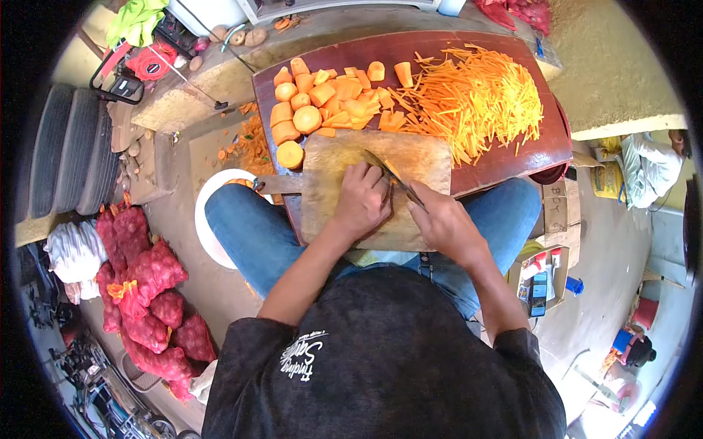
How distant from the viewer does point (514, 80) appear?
343 mm

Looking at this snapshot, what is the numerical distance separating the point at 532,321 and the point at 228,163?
4.479 ft

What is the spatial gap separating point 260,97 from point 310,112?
0.16 m

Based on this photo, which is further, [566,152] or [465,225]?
[566,152]

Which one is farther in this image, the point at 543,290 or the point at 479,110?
the point at 543,290

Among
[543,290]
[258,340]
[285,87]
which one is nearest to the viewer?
[258,340]

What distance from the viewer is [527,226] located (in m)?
0.39

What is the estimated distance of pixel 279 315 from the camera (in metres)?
0.34

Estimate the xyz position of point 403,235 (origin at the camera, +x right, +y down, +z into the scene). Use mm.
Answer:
(86, 10, 441)

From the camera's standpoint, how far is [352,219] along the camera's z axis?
372 mm

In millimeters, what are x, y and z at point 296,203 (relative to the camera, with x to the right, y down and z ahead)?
(-132, -55, 455)

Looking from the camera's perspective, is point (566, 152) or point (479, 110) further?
point (566, 152)

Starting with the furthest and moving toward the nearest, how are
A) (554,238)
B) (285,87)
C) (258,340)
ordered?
1. (554,238)
2. (285,87)
3. (258,340)

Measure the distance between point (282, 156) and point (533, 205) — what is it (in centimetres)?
54.0

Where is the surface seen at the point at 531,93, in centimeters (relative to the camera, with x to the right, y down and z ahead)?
(41.9, -33.3, 34.7)

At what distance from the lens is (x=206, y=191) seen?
0.72 m

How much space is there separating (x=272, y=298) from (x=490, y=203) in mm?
482

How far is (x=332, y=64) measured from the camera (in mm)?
412

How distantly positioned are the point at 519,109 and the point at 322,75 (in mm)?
475

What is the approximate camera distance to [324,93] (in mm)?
377

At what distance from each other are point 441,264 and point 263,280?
14.68 inches

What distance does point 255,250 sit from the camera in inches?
15.59

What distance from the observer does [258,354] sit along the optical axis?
0.803ft
